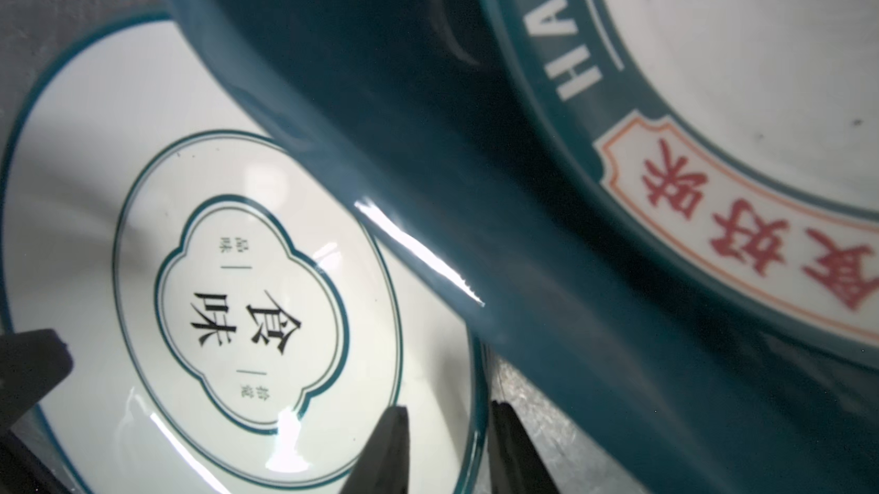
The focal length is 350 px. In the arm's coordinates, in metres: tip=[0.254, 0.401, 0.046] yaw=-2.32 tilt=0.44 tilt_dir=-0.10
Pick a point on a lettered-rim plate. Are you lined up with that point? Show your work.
Lettered-rim plate: pixel (850, 277)
Where the gripper would land: (461, 372)
Gap right in the picture: about 0.083 m
Gap up in the picture: about 0.043 m
Picture right, in the arm's axes = (cos(yaw), sin(yaw)) = (cos(-2.32), sin(-2.32)) = (-0.681, -0.732)
Picture up, in the arm's axes = (-sin(yaw), cos(yaw)) = (0.732, -0.681)
Move = gap right * picture right + gap up * picture up = 0.083 * (-0.681, -0.732) + 0.043 * (0.732, -0.681) = (-0.025, -0.090) m
New position = tip + move = (0.254, 0.401) + (-0.025, -0.090) = (0.229, 0.311) m
Distance to move = sqrt((-0.025)^2 + (-0.090)^2) = 0.093 m
Lined up (within 0.02 m)? 0.093 >= 0.02, so no
